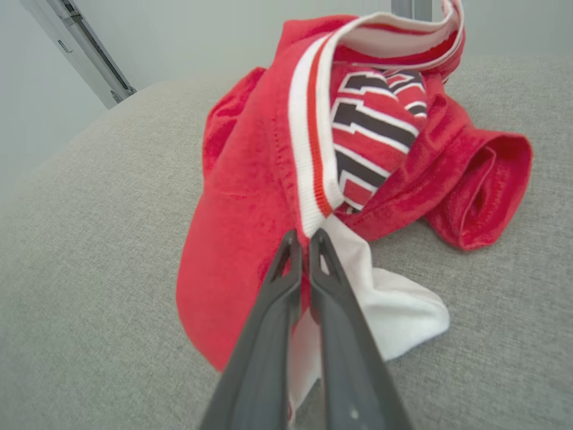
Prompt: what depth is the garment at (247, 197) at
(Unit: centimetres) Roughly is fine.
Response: 11 centimetres

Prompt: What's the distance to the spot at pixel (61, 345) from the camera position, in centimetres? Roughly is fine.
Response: 20 centimetres

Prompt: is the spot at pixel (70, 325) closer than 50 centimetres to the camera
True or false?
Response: True

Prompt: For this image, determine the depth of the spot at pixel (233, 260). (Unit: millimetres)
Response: 113 millimetres

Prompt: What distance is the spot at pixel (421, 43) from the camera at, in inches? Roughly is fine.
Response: 5 inches

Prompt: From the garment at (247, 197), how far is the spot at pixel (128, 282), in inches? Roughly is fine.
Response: 6 inches

